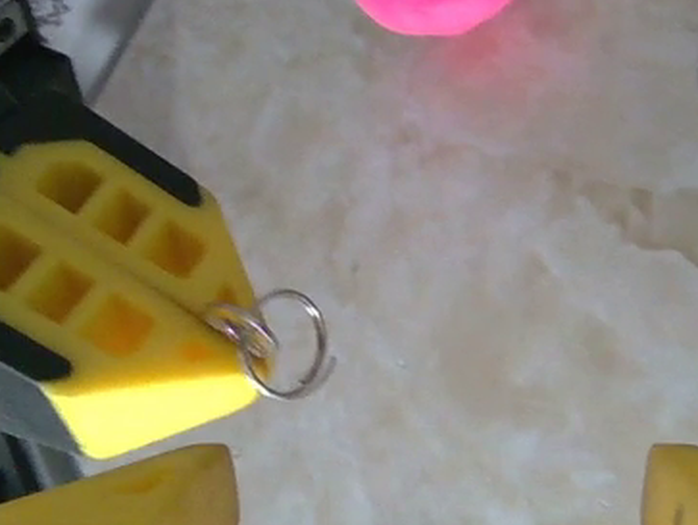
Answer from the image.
Between the surface at <289, 464> and the surface at <291, 158>, which is further from where the shot was taken?
Between the surface at <291, 158> and the surface at <289, 464>, the greater distance from the camera belongs to the surface at <291, 158>.
Which would the camera see as farther away: the surface at <685, 147> or the surface at <77, 22>?
In this photo, of the surface at <685, 147> and the surface at <77, 22>, the more distant one is the surface at <77, 22>.
Could you work out the distance between the surface at <289, 464> and the surface at <618, 481>? In centimetres, please.
The distance of the surface at <289, 464> from the surface at <618, 481> is about 16 cm.
Depth reading at the surface at <235, 72>? In centimetres, please.
The surface at <235, 72> sits 50 cm from the camera.
What is the depth value of the surface at <618, 481>? In centimetres, please.
The camera sees the surface at <618, 481> at a depth of 24 cm.
